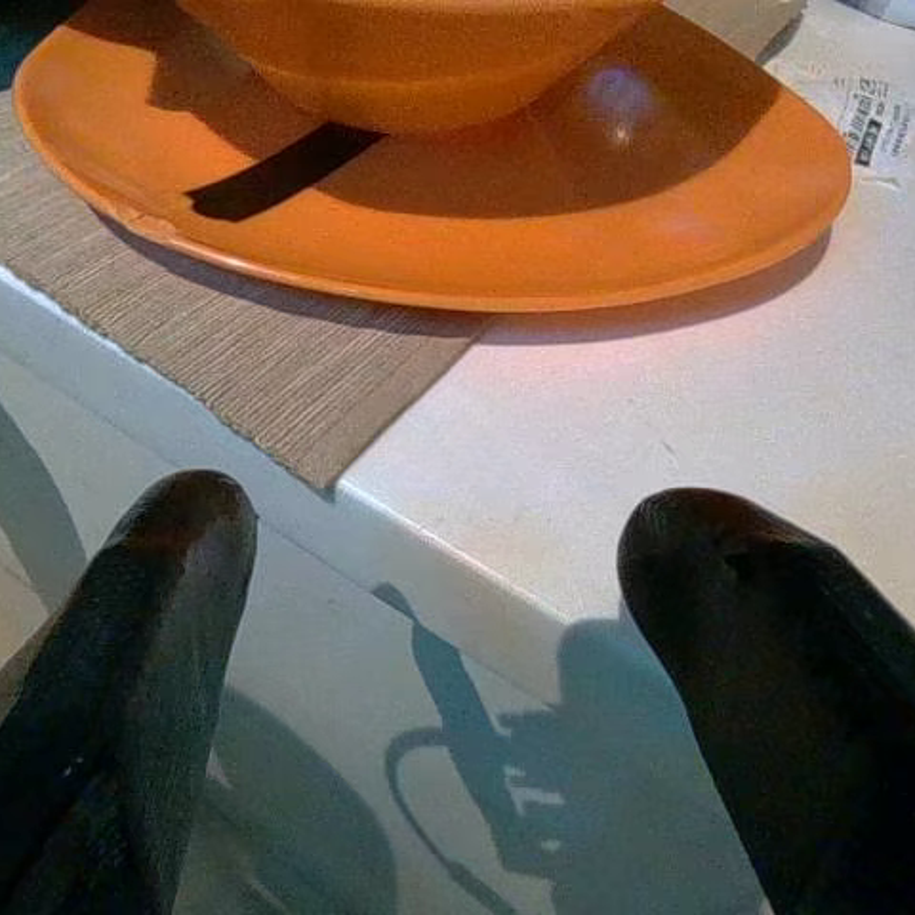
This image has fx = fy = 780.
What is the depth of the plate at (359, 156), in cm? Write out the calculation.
True span ≈ 21.0 cm
Edges: (38, 152), (850, 164)
Apparent span = √((850 − 38)² + (164 − 152)²) = 812 px
Depth = focal length × true span ÷ apparent span = 780 × 21.0 ÷ 812 = 20.2 cm
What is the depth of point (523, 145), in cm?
22.6
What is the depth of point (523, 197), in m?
0.212
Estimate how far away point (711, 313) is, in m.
0.196
